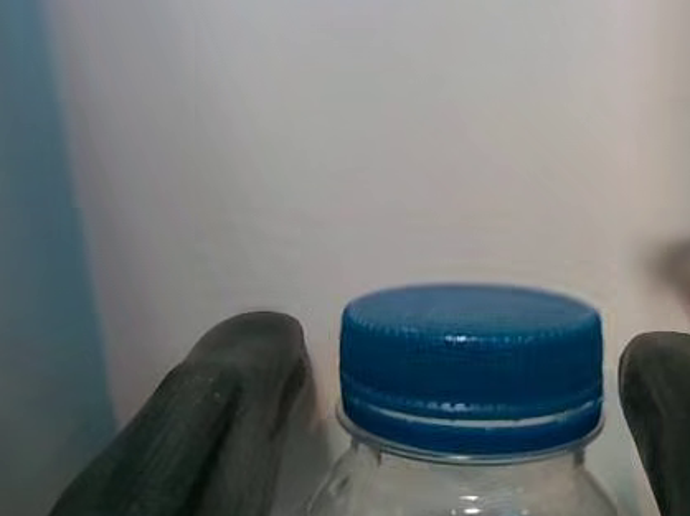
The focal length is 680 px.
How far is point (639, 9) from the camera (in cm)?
12.0
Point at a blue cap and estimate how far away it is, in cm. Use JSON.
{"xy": [474, 370], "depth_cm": 7.6}
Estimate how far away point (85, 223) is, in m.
0.106
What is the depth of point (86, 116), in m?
0.104
